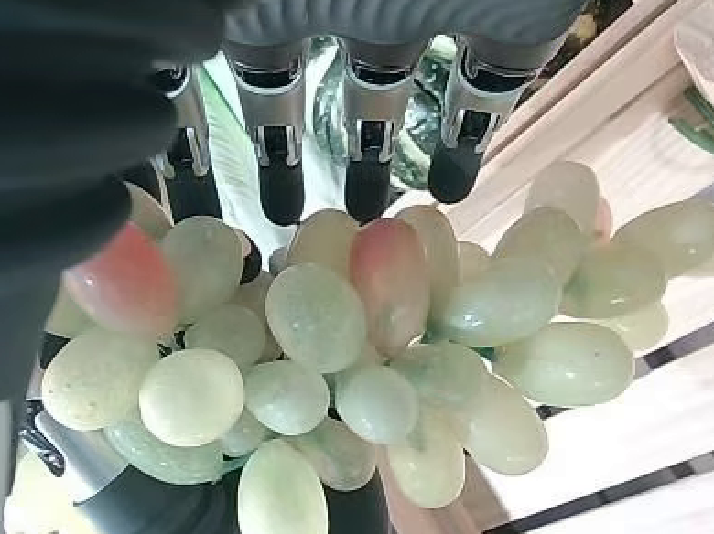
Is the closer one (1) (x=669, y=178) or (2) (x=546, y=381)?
(2) (x=546, y=381)

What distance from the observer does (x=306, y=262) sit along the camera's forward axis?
13.6cm

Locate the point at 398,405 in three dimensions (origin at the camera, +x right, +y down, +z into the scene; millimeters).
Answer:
(10, 34, 139)

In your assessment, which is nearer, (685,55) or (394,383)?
(394,383)

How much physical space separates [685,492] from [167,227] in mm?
393

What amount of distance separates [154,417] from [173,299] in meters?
0.027

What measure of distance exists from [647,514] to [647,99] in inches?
11.07

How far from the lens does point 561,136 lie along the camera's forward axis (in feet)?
0.974

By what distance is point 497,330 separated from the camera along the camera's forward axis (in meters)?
0.153

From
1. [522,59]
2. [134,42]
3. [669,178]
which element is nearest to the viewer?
[134,42]

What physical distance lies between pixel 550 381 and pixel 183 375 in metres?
0.094

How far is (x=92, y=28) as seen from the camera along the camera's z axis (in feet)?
0.171

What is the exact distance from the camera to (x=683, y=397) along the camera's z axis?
374 mm

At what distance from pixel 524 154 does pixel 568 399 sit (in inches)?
7.11

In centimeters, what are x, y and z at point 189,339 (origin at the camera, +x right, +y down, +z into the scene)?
(-4.0, 1.7, 13.5)

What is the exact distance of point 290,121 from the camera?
13.1 cm

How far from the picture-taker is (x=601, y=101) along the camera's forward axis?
286mm

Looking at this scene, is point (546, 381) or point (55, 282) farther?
point (546, 381)

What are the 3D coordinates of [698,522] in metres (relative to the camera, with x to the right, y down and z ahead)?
(0.228, 0.171, 0.378)

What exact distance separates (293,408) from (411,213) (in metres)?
0.059

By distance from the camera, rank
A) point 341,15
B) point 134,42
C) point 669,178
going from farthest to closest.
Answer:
1. point 669,178
2. point 341,15
3. point 134,42

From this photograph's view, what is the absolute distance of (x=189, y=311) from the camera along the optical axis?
13.3cm

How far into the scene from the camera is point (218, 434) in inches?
4.86
